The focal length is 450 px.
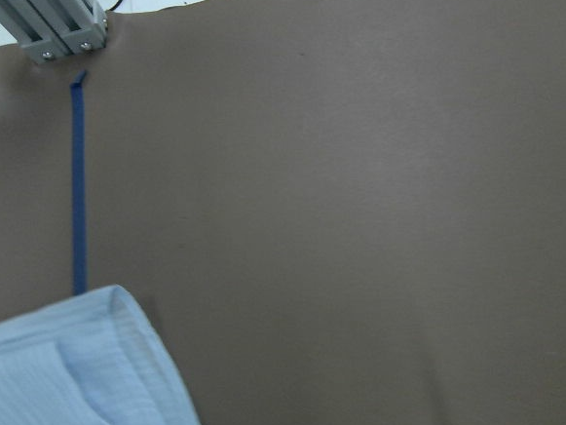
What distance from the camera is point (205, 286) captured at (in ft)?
0.996

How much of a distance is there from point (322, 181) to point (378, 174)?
39mm

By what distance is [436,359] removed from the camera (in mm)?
269

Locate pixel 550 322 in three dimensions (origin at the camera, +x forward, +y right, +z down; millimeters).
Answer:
(267, 160, 66)

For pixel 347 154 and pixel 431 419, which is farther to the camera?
pixel 347 154

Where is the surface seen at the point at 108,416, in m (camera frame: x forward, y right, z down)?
(0.280, -0.108, 0.126)

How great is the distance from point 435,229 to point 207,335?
0.164 metres

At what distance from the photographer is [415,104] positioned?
0.328 metres

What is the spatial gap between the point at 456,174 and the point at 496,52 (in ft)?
0.349

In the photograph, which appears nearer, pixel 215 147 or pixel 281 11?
pixel 215 147

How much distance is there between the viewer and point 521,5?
34.4cm

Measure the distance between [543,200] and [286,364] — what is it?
0.196 metres

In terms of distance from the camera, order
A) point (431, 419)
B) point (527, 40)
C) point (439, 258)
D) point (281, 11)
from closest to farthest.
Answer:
point (431, 419), point (439, 258), point (527, 40), point (281, 11)

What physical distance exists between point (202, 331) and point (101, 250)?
0.096m

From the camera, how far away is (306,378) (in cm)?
27.5

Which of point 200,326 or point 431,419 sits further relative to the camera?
point 200,326

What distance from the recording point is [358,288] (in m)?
0.290

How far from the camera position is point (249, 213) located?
12.48 inches

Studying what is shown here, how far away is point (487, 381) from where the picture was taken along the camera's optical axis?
261 millimetres

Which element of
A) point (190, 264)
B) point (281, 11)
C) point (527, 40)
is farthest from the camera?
point (281, 11)

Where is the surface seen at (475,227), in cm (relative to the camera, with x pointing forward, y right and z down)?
(29.2, 12.6, 1.0)

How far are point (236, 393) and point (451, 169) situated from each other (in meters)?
0.204

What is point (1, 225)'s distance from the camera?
34.0 centimetres
